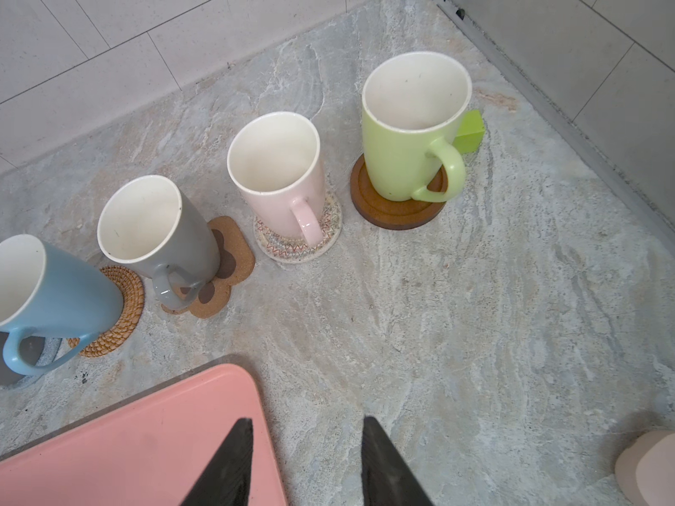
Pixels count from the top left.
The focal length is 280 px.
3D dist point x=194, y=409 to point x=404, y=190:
29.4 cm.
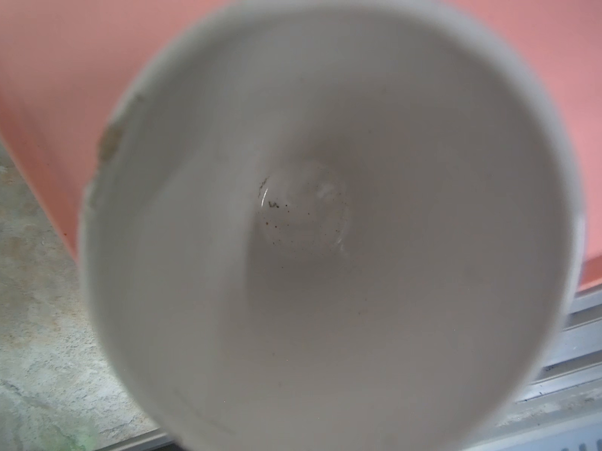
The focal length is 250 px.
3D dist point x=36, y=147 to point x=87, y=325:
10.4 cm.
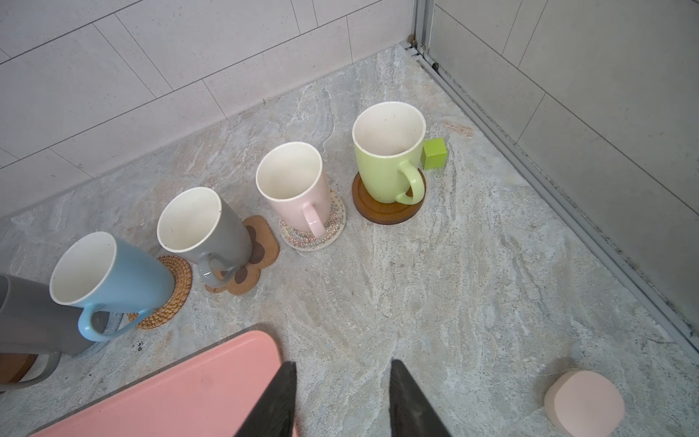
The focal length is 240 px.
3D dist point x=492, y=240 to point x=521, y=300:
7.4 cm.
